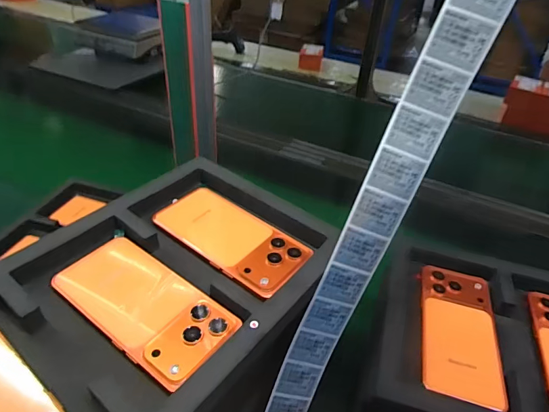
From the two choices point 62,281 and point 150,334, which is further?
point 62,281

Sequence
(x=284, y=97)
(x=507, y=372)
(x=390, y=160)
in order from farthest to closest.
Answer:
(x=284, y=97) → (x=507, y=372) → (x=390, y=160)

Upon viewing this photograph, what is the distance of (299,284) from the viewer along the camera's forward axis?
33.8 cm

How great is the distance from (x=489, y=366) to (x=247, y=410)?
247 mm

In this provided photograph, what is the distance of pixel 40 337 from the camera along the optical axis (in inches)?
12.14

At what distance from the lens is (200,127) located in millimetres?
516

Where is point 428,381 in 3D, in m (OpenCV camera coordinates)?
(0.143, 0.163, 0.360)

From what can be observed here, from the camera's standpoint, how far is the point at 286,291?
332 mm

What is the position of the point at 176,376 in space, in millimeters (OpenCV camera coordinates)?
(-71, 123, 282)

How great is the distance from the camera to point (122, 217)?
395 millimetres

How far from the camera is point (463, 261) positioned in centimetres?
50.0

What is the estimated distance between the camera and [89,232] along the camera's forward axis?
0.378 metres

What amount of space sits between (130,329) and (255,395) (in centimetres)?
17.4

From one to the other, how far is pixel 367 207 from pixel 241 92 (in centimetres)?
127.0

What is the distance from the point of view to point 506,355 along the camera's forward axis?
15.11 inches

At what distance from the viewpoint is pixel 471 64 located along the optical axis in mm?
302

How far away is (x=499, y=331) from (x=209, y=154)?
41.0cm

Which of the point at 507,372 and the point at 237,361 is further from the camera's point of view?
the point at 507,372

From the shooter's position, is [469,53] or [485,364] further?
[485,364]

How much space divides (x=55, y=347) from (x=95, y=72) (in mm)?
1627

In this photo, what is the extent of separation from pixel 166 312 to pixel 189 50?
29.1cm

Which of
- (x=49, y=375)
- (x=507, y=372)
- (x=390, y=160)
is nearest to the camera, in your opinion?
(x=49, y=375)

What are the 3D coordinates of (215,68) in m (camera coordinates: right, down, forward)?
(-0.248, -0.581, 1.664)
